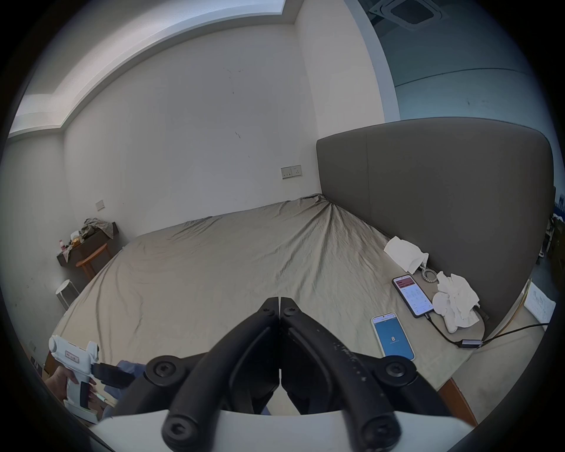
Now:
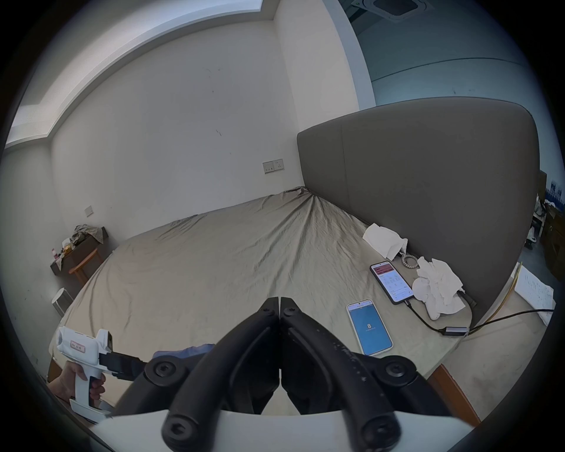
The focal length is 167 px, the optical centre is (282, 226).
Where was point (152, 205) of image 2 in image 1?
[166, 204]
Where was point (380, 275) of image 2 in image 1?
[402, 289]
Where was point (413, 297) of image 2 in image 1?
[433, 310]
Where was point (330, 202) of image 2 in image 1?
[348, 211]
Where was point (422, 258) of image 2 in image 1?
[441, 273]
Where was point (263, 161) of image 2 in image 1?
[282, 166]
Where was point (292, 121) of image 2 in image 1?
[312, 127]
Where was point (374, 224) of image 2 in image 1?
[396, 237]
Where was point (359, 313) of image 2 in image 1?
[384, 326]
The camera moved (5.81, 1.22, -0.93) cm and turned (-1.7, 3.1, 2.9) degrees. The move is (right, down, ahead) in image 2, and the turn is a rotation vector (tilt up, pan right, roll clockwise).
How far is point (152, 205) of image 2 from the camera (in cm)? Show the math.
Match in image 1: (166, 204)
Lens distortion: too large to triangulate
Depth by eye ≈ 126.2 cm
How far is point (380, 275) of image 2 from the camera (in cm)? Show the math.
Match in image 1: (402, 289)
Lens distortion: too large to triangulate
Depth by eye ≈ 44.0 cm
